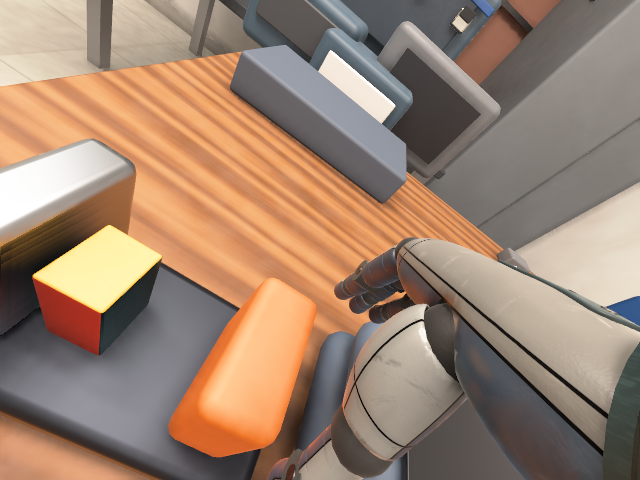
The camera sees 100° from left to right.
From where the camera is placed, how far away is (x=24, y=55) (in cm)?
126.1

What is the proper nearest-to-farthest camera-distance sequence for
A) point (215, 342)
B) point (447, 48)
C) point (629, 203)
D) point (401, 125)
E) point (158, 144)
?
1. point (215, 342)
2. point (158, 144)
3. point (401, 125)
4. point (447, 48)
5. point (629, 203)

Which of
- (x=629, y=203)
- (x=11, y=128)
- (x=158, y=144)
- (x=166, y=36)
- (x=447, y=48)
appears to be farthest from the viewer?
(x=166, y=36)

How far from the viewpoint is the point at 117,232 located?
0.18 meters

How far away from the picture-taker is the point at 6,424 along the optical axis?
17.6 centimetres

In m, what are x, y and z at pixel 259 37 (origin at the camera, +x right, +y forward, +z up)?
(-0.205, 0.907, 0.687)

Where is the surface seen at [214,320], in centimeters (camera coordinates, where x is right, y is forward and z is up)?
(-10.2, 25.8, -7.8)

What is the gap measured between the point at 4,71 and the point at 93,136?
147.6 cm

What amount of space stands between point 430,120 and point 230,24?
7.284ft

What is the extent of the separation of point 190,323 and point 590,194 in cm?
211.6

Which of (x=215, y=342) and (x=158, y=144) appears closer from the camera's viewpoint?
(x=215, y=342)

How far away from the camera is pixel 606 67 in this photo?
1.20 metres

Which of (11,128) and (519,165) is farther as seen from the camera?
(519,165)

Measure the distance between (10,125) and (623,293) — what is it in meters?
1.98

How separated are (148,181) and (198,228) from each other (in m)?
0.09

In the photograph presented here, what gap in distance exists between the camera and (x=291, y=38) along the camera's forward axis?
34.50 inches

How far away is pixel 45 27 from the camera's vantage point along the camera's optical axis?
1.44 metres

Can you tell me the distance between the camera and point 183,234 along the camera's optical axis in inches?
12.91

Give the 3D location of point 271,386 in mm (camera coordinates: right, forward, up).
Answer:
(-28, 154, -85)

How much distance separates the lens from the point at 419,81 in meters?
0.86

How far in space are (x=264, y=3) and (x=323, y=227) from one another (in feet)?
2.68

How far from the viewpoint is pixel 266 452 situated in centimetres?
24.4

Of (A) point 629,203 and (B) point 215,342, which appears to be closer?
(B) point 215,342
